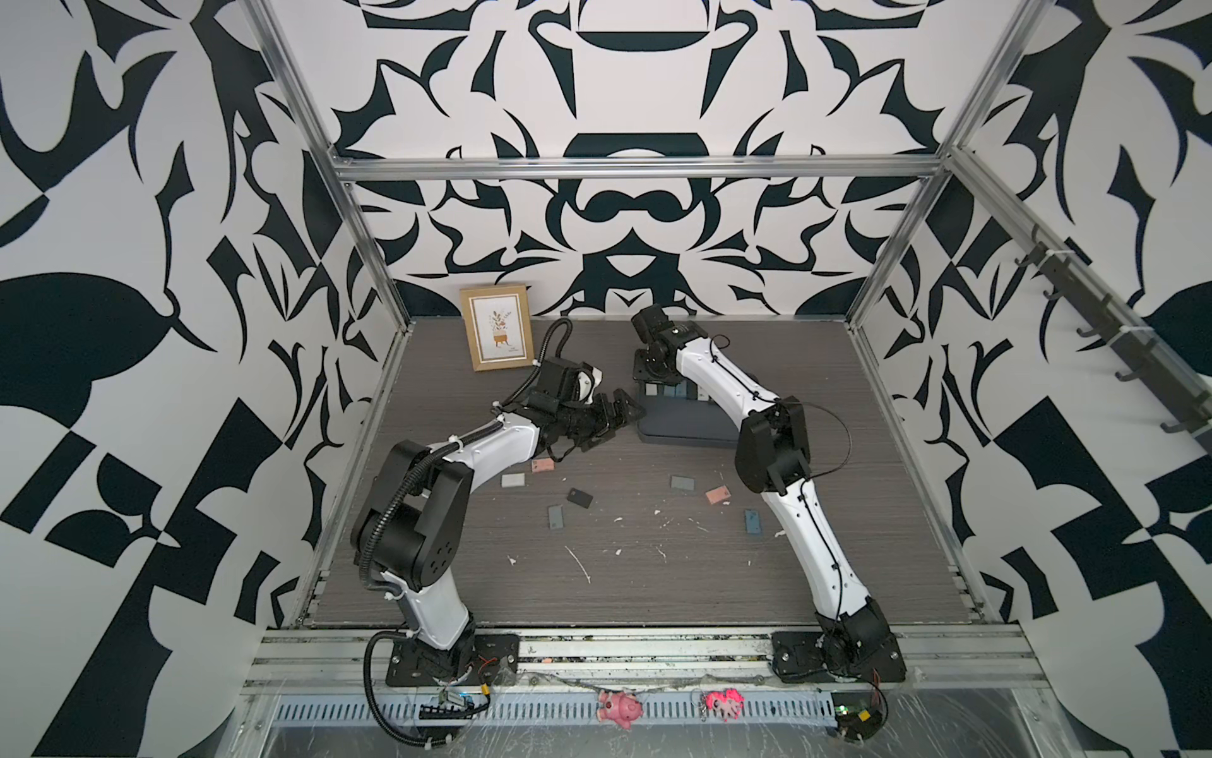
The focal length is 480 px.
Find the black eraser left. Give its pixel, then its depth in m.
(579, 498), 0.930 m
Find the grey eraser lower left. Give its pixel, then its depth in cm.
(555, 513), 90.1 cm
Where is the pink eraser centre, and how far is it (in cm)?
(721, 493), 92.8 cm
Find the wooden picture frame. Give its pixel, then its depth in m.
(500, 328), 1.081 m
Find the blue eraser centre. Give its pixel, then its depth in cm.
(752, 517), 89.5 cm
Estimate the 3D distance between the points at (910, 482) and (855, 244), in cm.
53.8
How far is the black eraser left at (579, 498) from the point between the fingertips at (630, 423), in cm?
18.0
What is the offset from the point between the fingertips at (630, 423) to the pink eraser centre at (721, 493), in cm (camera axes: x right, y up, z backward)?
17.8, -13.9, -2.9
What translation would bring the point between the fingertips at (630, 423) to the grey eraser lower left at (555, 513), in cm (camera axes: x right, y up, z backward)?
-14.1, -16.9, -0.1
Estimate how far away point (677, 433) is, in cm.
99.4
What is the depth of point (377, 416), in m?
1.079
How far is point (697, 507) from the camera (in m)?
0.921
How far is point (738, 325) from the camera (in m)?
1.232
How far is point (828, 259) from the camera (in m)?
1.148
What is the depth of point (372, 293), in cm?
114.0
